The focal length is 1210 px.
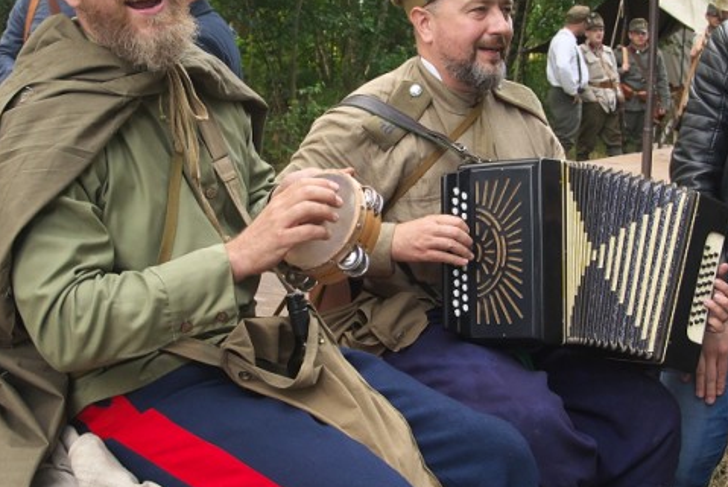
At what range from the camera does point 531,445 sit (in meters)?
2.84

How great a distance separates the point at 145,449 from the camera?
2.47 meters

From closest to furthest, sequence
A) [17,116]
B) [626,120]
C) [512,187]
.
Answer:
[17,116] < [512,187] < [626,120]

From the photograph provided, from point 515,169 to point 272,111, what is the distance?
1319 cm

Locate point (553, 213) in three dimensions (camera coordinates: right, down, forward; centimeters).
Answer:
(46, -7, 291)

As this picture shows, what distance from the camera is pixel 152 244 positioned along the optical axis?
2518 millimetres

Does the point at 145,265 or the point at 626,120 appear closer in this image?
the point at 145,265

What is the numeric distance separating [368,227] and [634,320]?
30.0 inches

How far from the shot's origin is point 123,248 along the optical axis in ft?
8.15

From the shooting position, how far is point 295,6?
50.3 ft

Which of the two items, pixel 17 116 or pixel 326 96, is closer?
pixel 17 116

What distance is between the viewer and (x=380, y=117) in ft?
10.4

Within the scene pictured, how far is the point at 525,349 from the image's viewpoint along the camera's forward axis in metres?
3.13

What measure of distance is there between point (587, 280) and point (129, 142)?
1180 mm

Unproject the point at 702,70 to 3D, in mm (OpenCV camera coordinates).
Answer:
(923, -470, 3220)

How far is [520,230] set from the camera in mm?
2924

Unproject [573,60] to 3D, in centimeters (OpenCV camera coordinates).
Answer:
(234, -204, 1328)

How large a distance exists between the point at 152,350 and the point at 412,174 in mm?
1012

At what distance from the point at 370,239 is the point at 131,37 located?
66 cm

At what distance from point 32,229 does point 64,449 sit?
1.63 feet

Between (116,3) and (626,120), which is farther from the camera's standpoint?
(626,120)

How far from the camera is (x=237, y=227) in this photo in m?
2.73

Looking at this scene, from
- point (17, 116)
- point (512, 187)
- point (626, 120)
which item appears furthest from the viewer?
point (626, 120)
